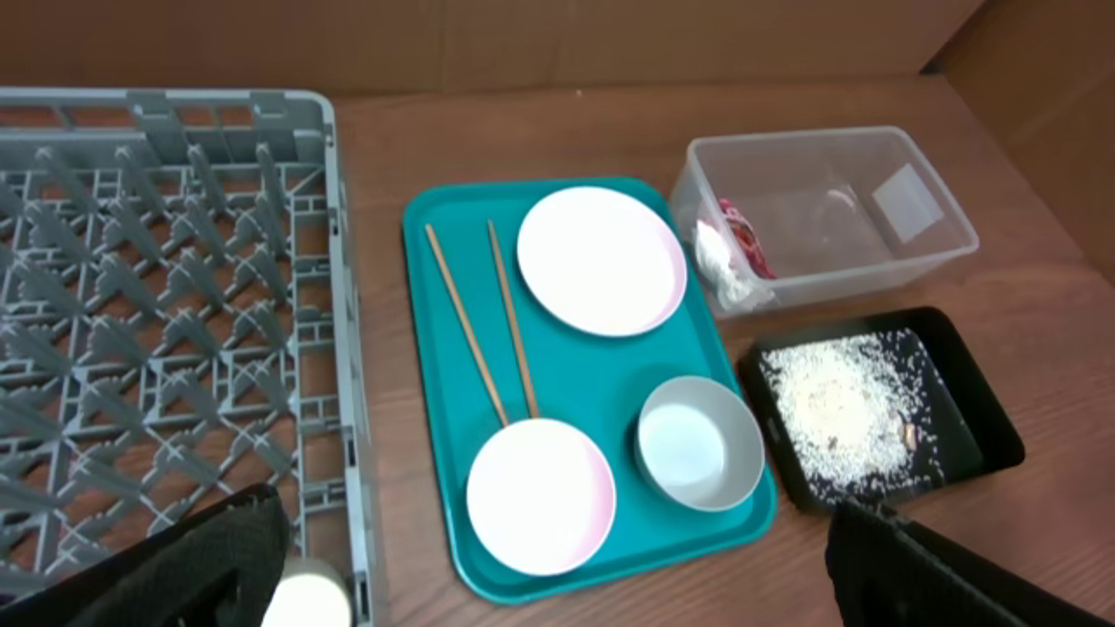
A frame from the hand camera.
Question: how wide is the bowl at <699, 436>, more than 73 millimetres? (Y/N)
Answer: Y

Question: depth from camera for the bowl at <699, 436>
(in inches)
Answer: The bowl at <699, 436> sits about 21.2 inches away.

